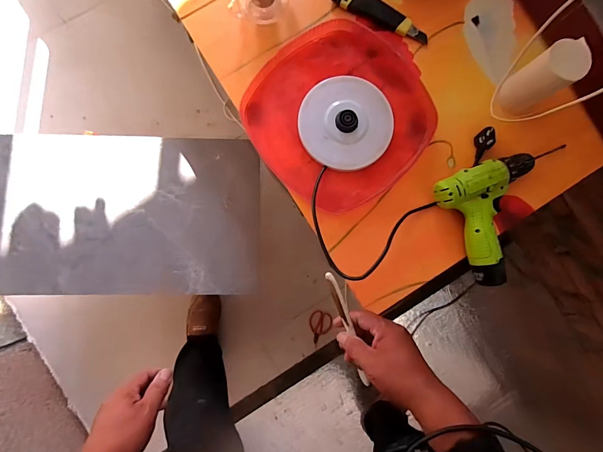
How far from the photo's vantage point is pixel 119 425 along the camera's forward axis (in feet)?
1.25

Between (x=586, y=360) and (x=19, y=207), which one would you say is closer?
(x=19, y=207)

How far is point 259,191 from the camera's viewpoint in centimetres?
79.2

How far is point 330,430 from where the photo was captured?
1065 millimetres

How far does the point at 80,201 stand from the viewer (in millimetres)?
753

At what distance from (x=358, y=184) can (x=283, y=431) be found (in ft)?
2.94

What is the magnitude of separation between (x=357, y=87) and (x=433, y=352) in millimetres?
904

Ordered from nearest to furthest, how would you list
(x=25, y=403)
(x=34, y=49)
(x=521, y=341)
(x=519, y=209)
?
(x=519, y=209), (x=25, y=403), (x=34, y=49), (x=521, y=341)

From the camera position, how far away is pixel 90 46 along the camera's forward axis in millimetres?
1065

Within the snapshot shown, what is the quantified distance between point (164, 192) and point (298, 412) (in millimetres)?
807

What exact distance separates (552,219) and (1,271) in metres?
1.39

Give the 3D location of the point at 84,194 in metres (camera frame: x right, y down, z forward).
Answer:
(-0.489, -0.072, 0.755)

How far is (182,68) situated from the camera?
109.1 centimetres

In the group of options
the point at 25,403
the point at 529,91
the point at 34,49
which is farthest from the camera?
the point at 34,49

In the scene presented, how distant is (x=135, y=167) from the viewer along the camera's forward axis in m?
0.76

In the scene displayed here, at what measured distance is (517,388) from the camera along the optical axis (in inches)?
54.85

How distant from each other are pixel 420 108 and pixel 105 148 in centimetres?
67.7

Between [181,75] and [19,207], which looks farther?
[181,75]

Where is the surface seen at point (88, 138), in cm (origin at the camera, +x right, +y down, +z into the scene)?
(-48.5, -20.0, 76.4)

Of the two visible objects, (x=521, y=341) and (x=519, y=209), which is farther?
(x=521, y=341)

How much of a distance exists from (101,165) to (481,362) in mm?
1242

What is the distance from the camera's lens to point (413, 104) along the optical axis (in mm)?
565

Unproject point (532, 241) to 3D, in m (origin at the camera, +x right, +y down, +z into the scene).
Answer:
(0.740, 0.051, 1.057)
